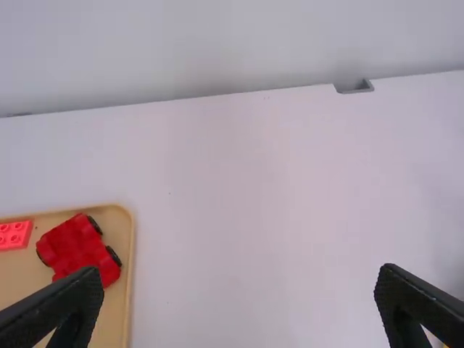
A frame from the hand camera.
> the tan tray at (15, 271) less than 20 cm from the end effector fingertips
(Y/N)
N.
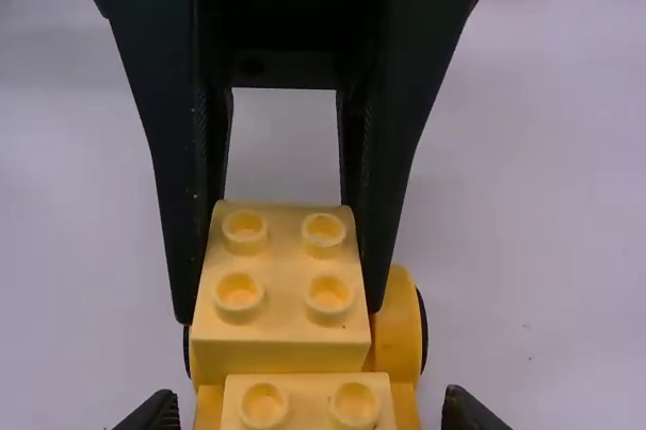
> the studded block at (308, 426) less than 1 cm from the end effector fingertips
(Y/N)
N.
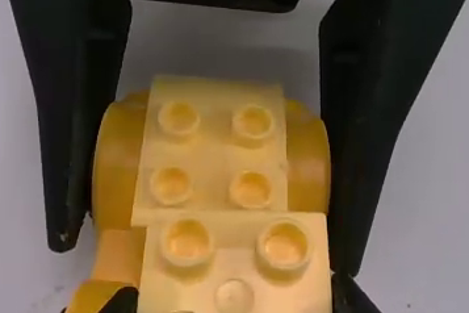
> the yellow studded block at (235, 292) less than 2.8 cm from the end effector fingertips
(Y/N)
Y.
